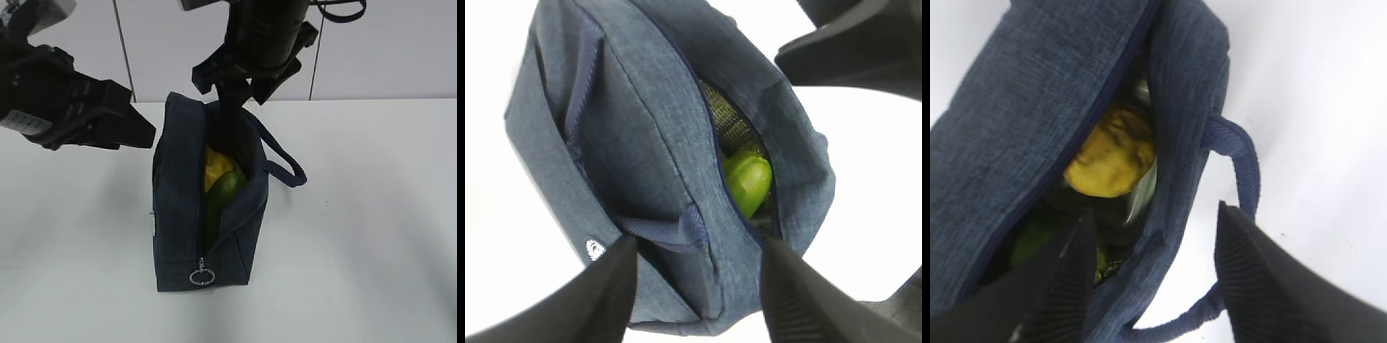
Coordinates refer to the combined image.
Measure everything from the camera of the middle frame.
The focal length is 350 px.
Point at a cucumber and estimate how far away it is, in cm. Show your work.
Pixel: (749, 182)
Opposite edges: (735, 154), (764, 202)
Span in pixels = √((764 - 735)² + (202 - 154)²) = 56 px
True span ≈ 3.5 cm
Depth = focal length · true span / span in pixels = 350 · 3.5 / 56 = 21.9 cm
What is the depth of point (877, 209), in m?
0.472
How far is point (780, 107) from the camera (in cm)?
21.1
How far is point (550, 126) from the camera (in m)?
0.202
